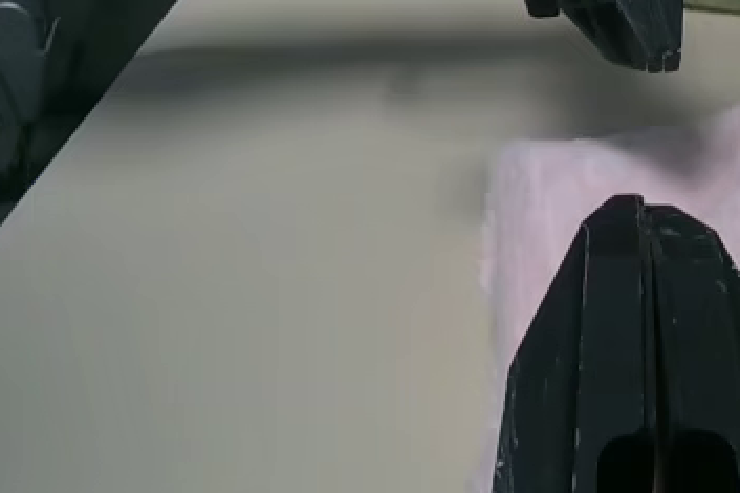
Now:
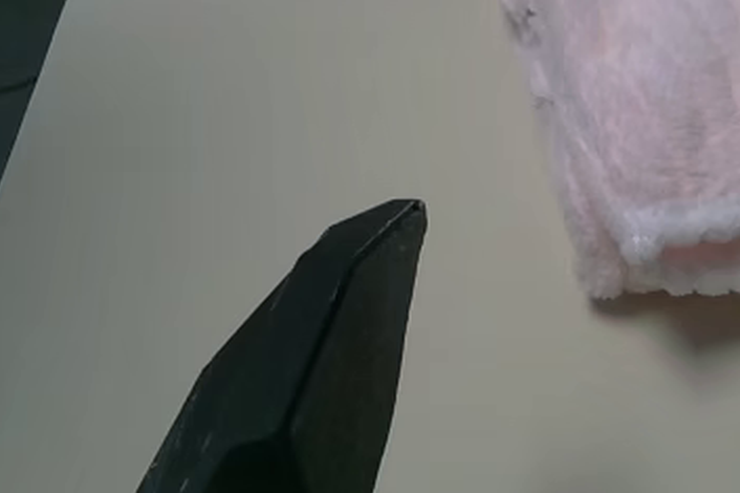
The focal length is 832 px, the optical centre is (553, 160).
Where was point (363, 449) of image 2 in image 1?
on the gripper
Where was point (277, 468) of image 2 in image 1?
on the gripper
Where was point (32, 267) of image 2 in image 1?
out of view
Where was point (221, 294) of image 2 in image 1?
out of view
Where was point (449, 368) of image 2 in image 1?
out of view
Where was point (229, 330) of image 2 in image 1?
out of view
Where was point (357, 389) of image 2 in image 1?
on the gripper
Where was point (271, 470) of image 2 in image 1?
on the gripper
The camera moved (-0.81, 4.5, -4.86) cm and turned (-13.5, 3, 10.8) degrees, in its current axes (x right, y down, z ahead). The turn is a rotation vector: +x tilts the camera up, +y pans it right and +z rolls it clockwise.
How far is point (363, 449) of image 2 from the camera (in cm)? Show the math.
Same point in image 1: it moves with the camera, so can't triangulate
Depth by eye ≈ 10.0 cm
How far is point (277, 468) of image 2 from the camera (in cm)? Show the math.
Same point in image 1: it moves with the camera, so can't triangulate
Depth by eye ≈ 7.9 cm
